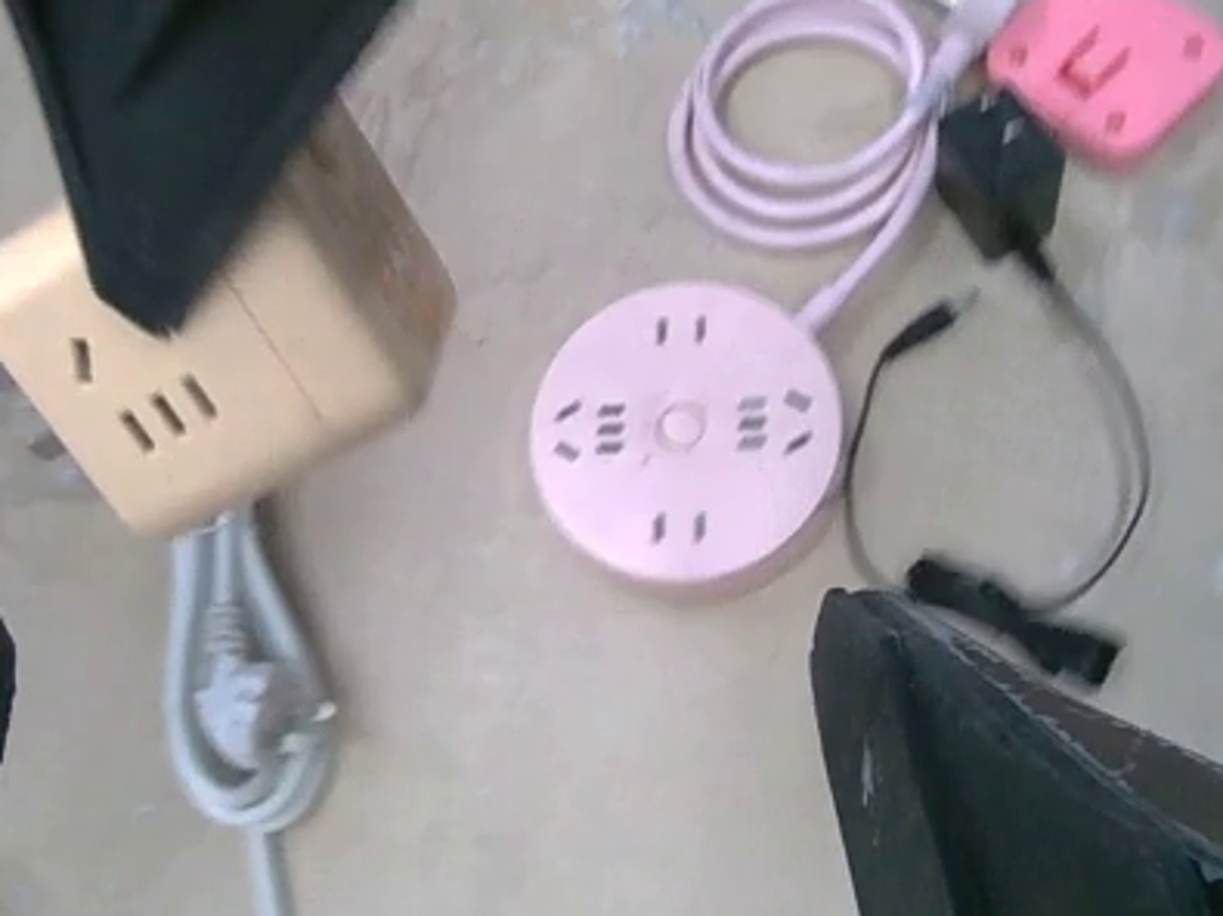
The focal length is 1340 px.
**If the arm picks up objects in order from the right of the image to the left, which does it grab first, the pink plug or the round pink socket?**
the pink plug

**Would a coin placed midway between the round pink socket and the pink plug be on the right of the pink plug in the photo?**
no

